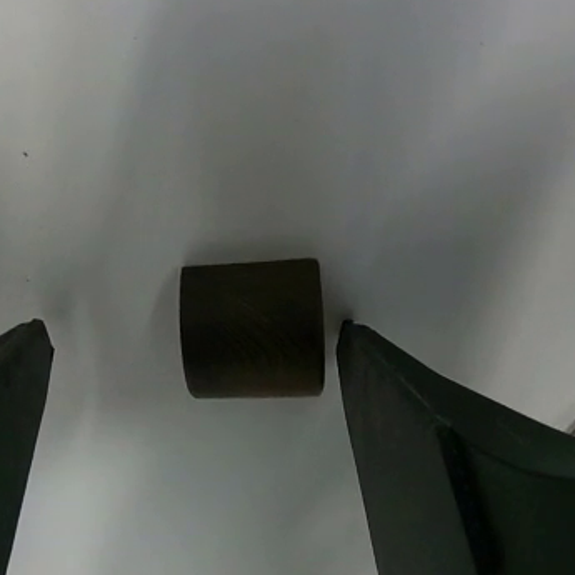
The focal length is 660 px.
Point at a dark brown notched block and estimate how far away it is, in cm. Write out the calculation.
Location: (252, 317)
Endpoints: (180, 333), (322, 326)
Apparent size = √((322 − 180)² + (333 − 326)²) = 142 px
Actual size ≈ 2.9 cm
Depth = focal length × actual size / apparent size = 660 × 2.9 / 142 = 13.5 cm
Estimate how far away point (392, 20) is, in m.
0.107
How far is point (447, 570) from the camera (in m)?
0.077
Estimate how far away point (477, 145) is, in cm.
12.0
